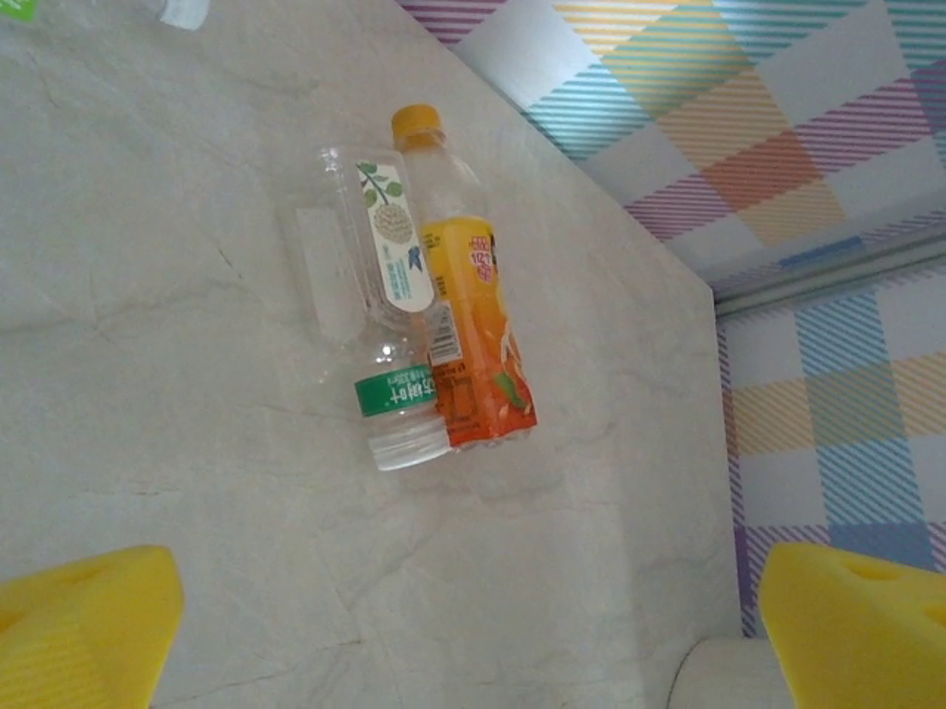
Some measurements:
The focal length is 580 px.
Going from the orange bottle seen at [484, 395] to the orange cap seen at [416, 118] in camera left/right, up/down and forward/back terms: 39mm to the left, 163mm up and 36mm forward.
The orange cap seen at [416, 118] is the target; the vertical direction the bright green label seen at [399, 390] needs to travel in the image is up.
